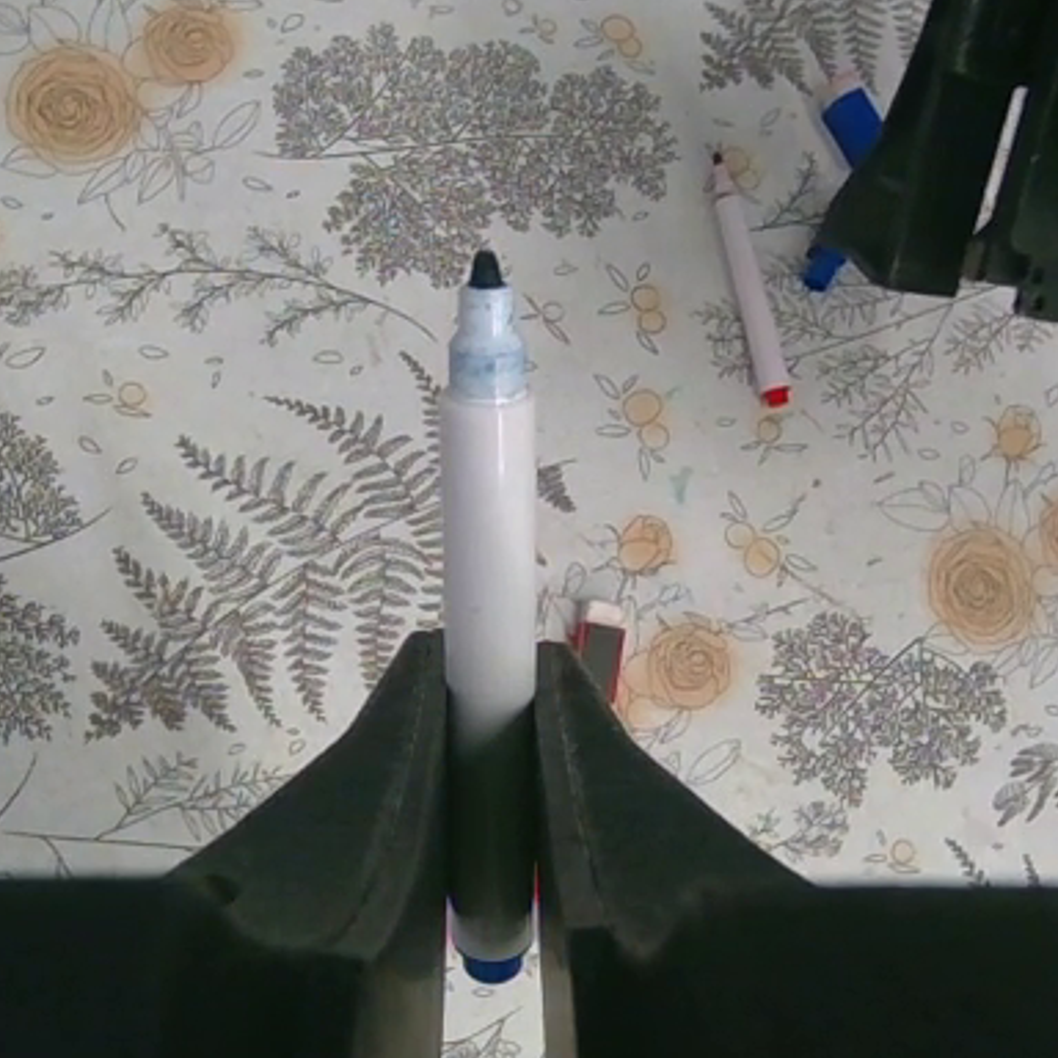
The object referred to as the white pen at 483,403 is roughly 7.5 centimetres long.
